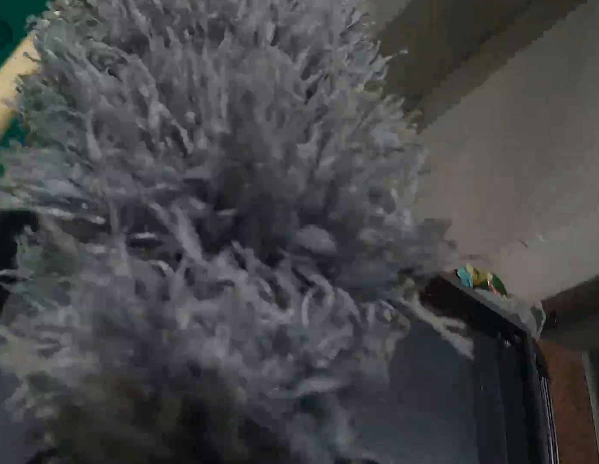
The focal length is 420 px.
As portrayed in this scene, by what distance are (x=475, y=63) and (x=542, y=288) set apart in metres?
1.974

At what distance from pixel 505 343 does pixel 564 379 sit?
3.174 m

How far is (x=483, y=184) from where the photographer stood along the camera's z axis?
1.922 meters

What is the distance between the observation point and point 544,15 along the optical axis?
1405 millimetres

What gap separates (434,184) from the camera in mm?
1927

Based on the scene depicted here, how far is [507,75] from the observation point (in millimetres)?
1510

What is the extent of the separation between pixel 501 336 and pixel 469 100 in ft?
3.895

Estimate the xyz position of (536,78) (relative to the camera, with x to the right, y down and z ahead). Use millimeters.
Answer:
(830, -530, 1512)

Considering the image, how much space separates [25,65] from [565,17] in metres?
1.600

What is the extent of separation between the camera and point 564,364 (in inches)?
128.46

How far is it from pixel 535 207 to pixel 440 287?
1.748 meters

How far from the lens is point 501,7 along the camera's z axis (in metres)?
1.510

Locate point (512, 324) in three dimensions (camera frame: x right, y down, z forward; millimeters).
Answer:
(300, 126, 610)

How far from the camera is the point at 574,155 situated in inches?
69.88

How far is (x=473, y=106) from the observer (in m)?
1.613

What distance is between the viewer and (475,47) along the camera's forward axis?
1.637 metres

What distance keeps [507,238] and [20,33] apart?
225.4 cm

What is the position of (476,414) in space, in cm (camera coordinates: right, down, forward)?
(23.2, 23.1, 54.5)
